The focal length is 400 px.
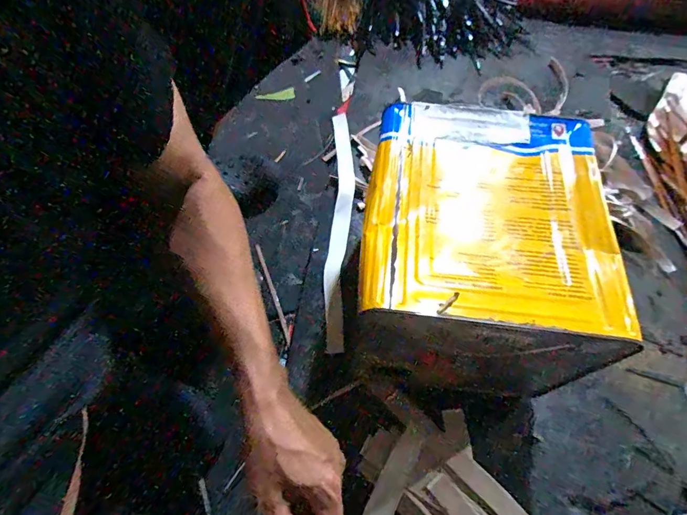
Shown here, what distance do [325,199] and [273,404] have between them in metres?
0.417

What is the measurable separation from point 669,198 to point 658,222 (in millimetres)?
60

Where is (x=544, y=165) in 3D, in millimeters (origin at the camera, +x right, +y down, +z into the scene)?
(209, -96, 417)

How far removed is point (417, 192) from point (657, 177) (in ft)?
1.911

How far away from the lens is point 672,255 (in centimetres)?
65.3

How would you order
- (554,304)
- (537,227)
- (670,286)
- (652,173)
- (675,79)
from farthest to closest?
(675,79) → (652,173) → (670,286) → (537,227) → (554,304)

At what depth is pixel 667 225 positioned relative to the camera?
26.67 inches

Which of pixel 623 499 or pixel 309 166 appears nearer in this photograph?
pixel 623 499

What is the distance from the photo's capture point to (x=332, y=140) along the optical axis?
2.432ft

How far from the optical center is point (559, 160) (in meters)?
0.417

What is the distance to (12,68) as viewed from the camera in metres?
0.282

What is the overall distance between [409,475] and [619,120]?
770 millimetres

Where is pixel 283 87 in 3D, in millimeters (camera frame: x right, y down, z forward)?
(-121, -340, 800)

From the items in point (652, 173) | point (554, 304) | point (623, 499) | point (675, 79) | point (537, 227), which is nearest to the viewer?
point (554, 304)

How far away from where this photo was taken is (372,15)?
2.942 feet

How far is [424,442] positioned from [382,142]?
362 millimetres

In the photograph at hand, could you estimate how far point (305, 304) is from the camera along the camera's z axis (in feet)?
1.969

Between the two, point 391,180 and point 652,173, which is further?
point 652,173

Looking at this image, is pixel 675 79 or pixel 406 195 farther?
pixel 675 79

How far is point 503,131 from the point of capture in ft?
1.430

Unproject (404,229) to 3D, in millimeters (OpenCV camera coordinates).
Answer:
(59, -27, 382)

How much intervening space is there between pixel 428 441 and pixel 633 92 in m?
0.820

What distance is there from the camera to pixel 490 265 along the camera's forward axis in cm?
36.1
